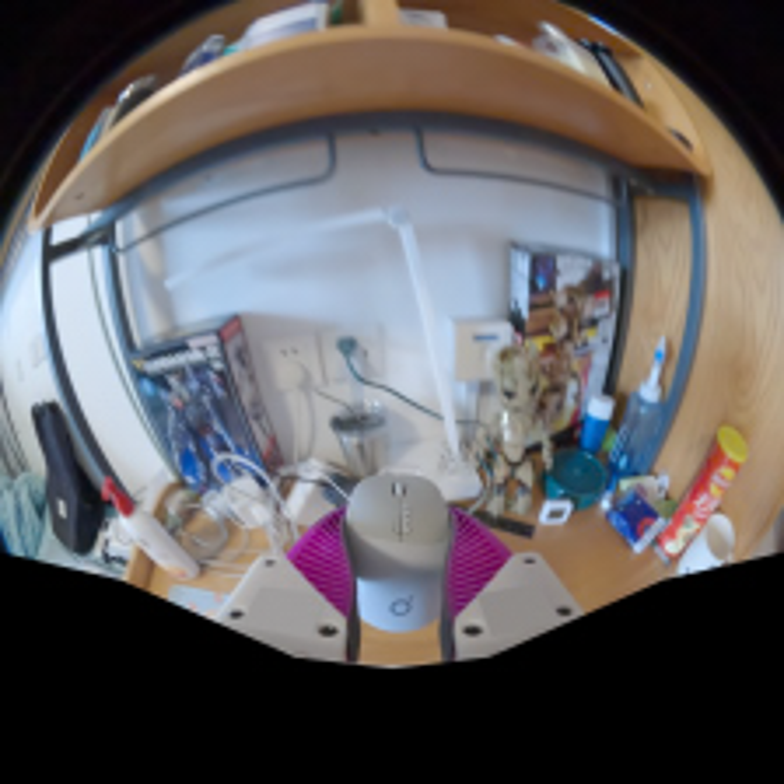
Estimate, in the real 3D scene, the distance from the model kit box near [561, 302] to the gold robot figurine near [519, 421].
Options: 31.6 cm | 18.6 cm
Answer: 18.6 cm
